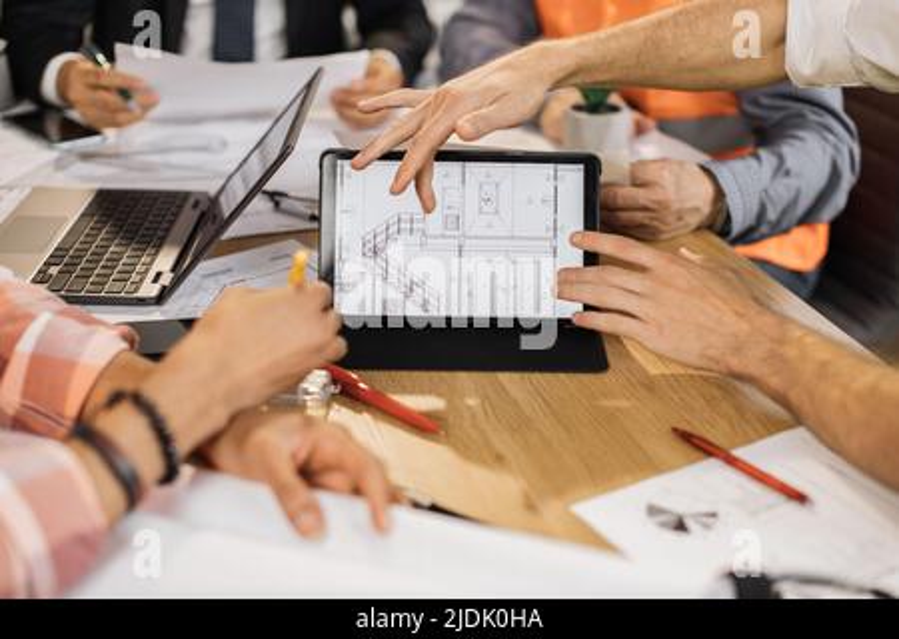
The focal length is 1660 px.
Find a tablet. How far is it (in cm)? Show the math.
Pixel: (460, 260)
Edge pixels: (320, 256), (594, 262)
Apparent size = √((594 - 320)² + (262 - 256)²) = 274 px
Actual size ≈ 23.9 cm
Distance = focal length × actual size / apparent size = 1660 × 23.9 / 274 = 144.8 cm
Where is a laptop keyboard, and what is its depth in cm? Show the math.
Pixel: (112, 244)
Edge pixels: (50, 290), (188, 194)
Apparent size = √((188 - 50)² + (290 - 194)²) = 168 px
Actual size ≈ 16.5 cm
Distance = focal length × actual size / apparent size = 1660 × 16.5 / 168 = 163.0 cm
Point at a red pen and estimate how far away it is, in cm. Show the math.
Pixel: (742, 466)
Edge pixels: (672, 428), (810, 502)
Apparent size = √((810 - 672)² + (502 - 428)²) = 157 px
Actual size ≈ 12.1 cm
Distance = focal length × actual size / apparent size = 1660 × 12.1 / 157 = 127.9 cm
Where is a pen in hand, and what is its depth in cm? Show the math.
Pixel: (106, 66)
Edge pixels: (84, 44), (136, 108)
Apparent size = √((136 - 84)² + (108 - 44)²) = 82 px
Actual size ≈ 10.3 cm
Distance = focal length × actual size / apparent size = 1660 × 10.3 / 82 = 208.5 cm
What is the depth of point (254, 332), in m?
1.272
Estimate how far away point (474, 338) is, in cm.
144.4
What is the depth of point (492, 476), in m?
1.273
